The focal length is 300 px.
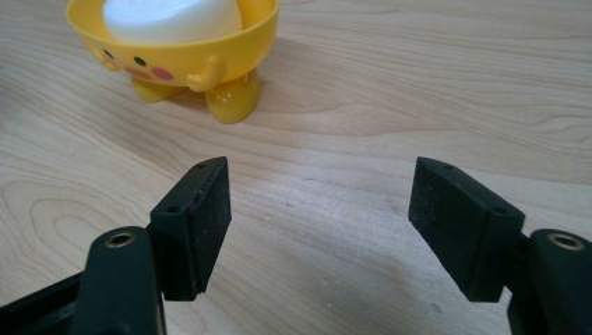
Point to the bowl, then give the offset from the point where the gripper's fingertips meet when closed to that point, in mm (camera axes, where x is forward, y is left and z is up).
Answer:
(178,59), offset (21, 60, 54)

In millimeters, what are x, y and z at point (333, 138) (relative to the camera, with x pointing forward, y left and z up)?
(160, -20, 15)

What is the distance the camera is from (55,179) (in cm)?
17.2

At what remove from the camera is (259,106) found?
0.593 feet

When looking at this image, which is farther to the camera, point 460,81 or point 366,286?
point 460,81

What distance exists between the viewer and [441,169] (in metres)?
0.088

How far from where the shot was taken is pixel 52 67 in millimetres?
238

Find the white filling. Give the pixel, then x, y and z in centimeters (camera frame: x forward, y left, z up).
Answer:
(171, 17), at (13.2, 5.5, 6.6)

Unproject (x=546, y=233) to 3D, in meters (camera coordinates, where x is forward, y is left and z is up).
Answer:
(0.065, -0.054, -0.014)

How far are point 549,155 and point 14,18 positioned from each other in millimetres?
444

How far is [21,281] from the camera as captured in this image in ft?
0.461

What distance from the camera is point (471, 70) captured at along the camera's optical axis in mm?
174

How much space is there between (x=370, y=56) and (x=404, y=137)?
0.219 feet

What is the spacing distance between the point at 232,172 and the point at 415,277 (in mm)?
98

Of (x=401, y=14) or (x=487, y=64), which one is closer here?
(x=487, y=64)

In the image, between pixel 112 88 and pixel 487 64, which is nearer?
pixel 487 64

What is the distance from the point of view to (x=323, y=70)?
0.191 meters

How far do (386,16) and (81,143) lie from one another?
0.218 meters

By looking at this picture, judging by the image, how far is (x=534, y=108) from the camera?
0.504 ft
